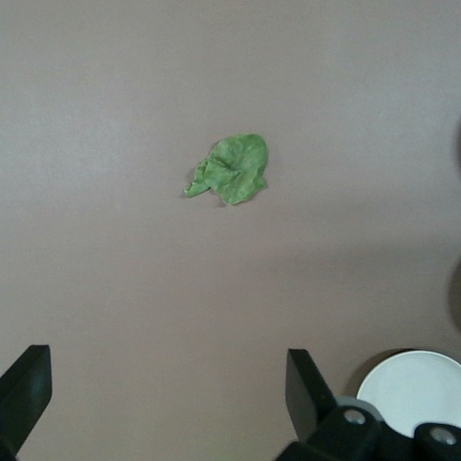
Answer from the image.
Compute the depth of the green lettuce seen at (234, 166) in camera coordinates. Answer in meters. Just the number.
0.610
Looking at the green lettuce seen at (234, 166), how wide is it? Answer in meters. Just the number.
0.101
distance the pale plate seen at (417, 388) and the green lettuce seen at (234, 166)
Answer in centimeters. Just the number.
46.6
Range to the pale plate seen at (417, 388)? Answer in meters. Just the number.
0.644
